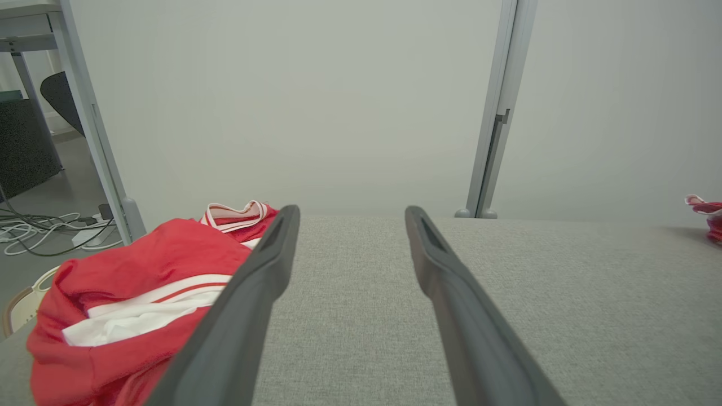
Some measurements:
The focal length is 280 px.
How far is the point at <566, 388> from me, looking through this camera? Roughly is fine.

192 millimeters

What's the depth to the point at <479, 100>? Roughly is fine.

619 millimeters

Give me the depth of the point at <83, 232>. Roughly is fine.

1008 millimeters

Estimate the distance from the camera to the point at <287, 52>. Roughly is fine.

599 millimeters

